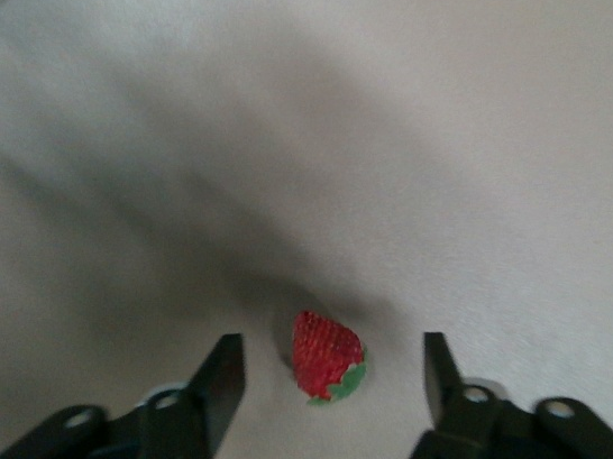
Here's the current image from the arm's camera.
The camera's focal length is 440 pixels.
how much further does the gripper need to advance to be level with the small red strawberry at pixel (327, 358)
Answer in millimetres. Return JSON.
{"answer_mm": 12}
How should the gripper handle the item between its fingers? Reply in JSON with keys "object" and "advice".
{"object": "strawberry", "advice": "Close the fingers gently around its sides and use light force to avoid crushing it."}
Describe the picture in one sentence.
A red strawberry with green leaves lies on a plain pale surface between two black gripper fingers, with soft shadows stretching behind it.
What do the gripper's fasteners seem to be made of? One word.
Metal
